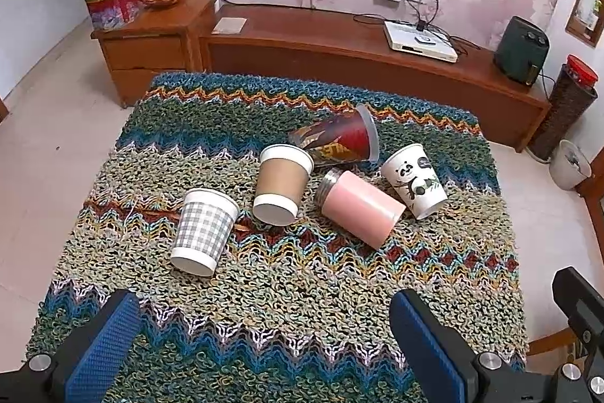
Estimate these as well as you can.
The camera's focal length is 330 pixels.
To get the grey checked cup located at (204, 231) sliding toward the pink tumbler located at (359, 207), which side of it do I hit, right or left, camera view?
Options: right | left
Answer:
left
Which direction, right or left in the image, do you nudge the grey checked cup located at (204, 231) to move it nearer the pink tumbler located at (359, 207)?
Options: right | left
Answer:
right
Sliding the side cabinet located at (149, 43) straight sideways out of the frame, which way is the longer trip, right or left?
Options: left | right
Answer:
right
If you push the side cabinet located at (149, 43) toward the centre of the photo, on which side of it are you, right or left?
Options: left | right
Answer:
left
